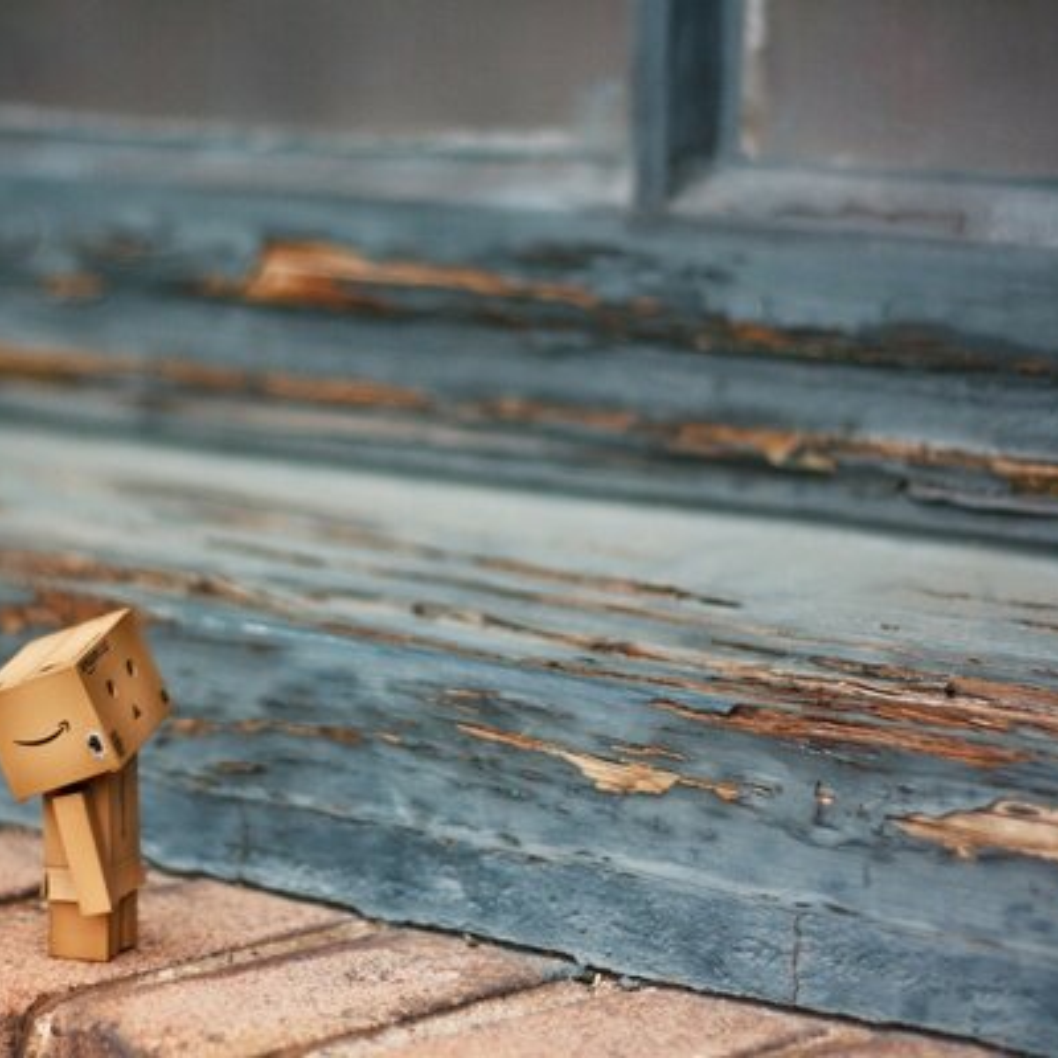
Q: how long is the thing, the cardboard robot figure
A: About 77 mm
Q: How far into the scene is the cardboard robot figure, counting from the camera?
A: About 793 mm
